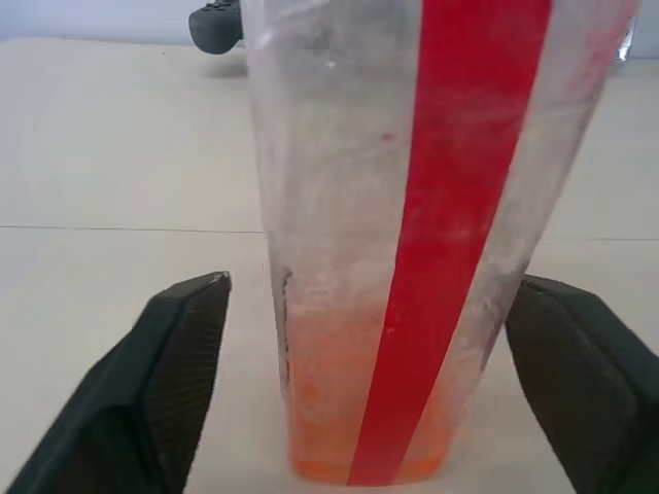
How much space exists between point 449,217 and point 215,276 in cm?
5.4

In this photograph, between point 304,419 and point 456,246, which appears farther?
point 304,419

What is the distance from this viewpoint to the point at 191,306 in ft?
0.249

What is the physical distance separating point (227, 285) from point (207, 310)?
0.045ft

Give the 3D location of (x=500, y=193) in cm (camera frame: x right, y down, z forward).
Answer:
(2.6, -0.8, 6.1)

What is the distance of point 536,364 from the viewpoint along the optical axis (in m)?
0.080

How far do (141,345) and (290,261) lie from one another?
27mm

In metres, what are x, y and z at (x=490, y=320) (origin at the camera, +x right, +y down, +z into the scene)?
(0.029, 0.013, 0.074)

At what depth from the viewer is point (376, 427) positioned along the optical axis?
89mm

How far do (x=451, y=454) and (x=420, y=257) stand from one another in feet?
0.218

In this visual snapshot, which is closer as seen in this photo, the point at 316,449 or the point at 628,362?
the point at 628,362

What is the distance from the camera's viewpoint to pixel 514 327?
8.9 cm

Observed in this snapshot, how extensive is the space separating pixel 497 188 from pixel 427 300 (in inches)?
0.85

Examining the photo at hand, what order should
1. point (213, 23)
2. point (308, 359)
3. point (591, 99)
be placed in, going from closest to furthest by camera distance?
point (591, 99), point (308, 359), point (213, 23)

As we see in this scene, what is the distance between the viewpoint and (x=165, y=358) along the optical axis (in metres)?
0.063

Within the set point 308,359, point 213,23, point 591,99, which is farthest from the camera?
point 213,23

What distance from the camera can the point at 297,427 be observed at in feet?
0.303

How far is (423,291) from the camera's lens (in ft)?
0.227

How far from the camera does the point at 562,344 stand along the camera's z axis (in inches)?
2.84

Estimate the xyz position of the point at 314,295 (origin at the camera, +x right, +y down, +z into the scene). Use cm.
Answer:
(-0.3, 0.8, 7.1)

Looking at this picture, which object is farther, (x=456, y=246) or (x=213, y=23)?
(x=213, y=23)

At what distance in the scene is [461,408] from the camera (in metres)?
0.089
